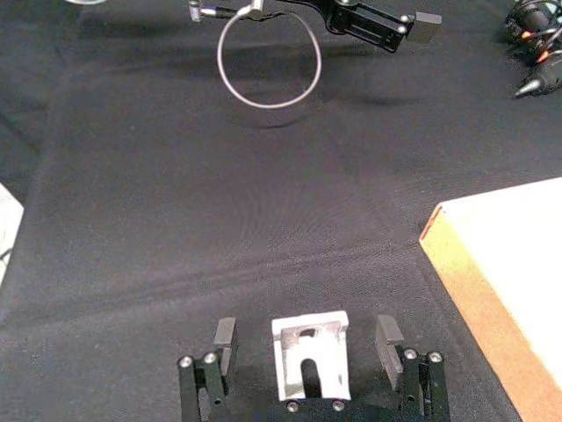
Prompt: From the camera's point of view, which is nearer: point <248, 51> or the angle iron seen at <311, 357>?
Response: angle iron seen at <311, 357>

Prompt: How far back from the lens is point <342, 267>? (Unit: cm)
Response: 22.4

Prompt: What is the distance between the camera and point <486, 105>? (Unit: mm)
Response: 338

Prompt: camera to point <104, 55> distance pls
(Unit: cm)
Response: 37.5

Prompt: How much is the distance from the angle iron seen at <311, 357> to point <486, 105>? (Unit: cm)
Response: 30.3

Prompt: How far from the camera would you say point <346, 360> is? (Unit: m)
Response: 0.171

